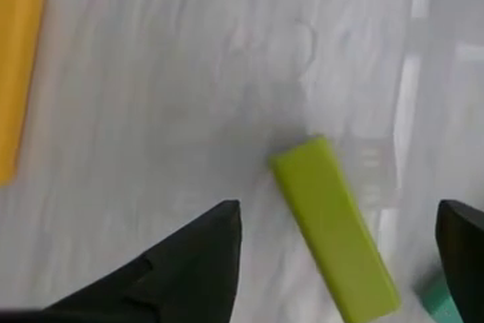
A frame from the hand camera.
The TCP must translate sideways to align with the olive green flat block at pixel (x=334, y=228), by 0.6 cm right.
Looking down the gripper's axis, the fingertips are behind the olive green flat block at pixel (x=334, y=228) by 5.4 cm.
